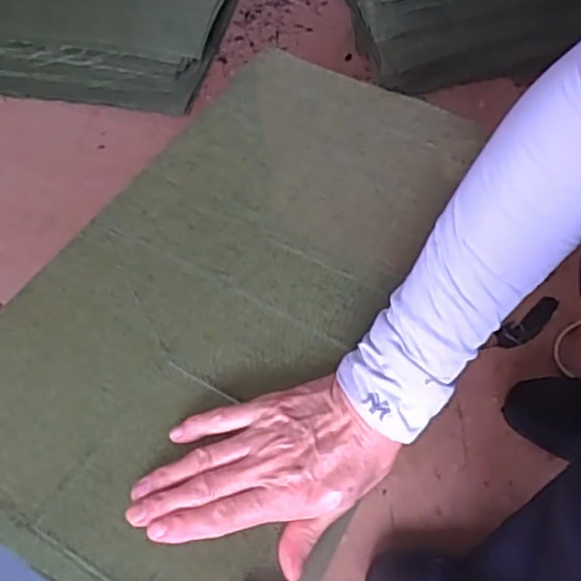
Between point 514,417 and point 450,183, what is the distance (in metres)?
0.30

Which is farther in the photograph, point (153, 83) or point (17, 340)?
point (153, 83)

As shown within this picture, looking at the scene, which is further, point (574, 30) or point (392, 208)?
point (574, 30)

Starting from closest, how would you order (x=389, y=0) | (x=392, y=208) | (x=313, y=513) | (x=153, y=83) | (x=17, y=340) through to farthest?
(x=313, y=513) → (x=17, y=340) → (x=392, y=208) → (x=389, y=0) → (x=153, y=83)

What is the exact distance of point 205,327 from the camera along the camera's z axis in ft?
1.63

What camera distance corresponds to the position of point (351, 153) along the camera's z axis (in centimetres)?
58.1

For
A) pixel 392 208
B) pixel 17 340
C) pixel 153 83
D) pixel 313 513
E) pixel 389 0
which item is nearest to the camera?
pixel 313 513

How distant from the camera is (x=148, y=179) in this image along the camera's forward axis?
22.79 inches

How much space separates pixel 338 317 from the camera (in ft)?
1.61

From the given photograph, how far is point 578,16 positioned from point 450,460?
68.7cm

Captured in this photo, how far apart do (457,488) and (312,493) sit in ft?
1.08

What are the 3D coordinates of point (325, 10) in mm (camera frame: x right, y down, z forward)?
(59, -466, 1118)

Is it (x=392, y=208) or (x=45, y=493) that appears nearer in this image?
(x=45, y=493)

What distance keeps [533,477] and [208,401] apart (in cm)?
39.1

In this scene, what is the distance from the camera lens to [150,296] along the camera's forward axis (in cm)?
51.5

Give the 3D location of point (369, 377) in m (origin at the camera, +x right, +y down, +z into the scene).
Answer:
(0.048, 0.052, 0.412)

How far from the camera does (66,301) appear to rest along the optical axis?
1.680 ft

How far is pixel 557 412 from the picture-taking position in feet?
2.29

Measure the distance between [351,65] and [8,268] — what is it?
580 mm

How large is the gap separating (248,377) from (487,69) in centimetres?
72.8

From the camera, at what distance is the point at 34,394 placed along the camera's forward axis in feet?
1.55

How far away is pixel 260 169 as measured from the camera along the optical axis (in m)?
0.58

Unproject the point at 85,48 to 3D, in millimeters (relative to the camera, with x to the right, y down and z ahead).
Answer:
(-296, -353, 1003)
